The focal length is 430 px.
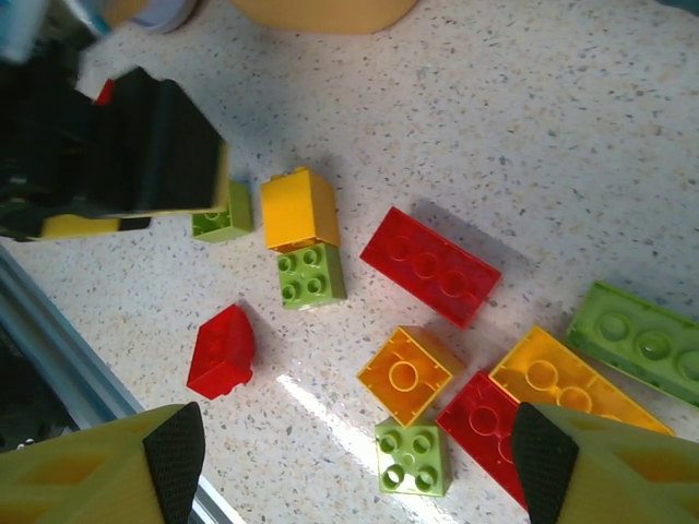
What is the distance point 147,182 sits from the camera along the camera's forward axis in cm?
16.7

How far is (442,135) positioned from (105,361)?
0.287 m

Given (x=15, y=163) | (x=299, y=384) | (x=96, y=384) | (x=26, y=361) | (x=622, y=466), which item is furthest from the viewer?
(x=26, y=361)

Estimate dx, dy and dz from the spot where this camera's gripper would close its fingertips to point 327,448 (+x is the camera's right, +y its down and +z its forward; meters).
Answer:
(-0.015, 0.067, 0.146)

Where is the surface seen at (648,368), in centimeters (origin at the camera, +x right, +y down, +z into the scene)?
(12.3, 4.2, 17.5)

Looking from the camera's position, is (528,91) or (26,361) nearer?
(528,91)

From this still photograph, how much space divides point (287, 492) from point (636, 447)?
0.219 meters

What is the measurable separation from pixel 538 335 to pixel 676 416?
65mm

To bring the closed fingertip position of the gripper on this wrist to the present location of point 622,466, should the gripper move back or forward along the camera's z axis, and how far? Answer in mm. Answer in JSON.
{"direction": "back", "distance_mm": 30}

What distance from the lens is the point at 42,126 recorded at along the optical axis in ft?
0.479

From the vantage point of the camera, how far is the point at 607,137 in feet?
0.665

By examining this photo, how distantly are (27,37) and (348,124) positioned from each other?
0.157 meters

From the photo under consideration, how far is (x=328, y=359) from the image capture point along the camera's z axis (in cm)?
24.6

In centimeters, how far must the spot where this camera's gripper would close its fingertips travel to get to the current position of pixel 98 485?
5.0

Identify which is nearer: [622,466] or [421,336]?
[622,466]

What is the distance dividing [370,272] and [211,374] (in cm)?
10.6

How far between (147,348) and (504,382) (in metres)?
0.241

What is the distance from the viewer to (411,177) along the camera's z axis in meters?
0.240

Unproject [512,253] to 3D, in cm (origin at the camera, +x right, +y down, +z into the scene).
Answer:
(8.1, -0.6, 21.3)

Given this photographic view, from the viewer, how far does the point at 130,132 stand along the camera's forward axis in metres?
0.170

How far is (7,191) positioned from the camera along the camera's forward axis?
0.484 ft

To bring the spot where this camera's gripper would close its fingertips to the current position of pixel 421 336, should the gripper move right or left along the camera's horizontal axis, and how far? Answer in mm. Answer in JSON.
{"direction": "right", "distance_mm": 31}

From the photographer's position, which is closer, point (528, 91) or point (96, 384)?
point (528, 91)

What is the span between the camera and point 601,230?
198mm

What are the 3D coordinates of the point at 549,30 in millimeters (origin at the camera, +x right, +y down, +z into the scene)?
(103, -123, 220)

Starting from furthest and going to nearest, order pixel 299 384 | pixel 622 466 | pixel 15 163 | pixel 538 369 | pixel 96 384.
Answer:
pixel 96 384 > pixel 299 384 > pixel 538 369 > pixel 15 163 > pixel 622 466

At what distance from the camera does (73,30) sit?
186mm
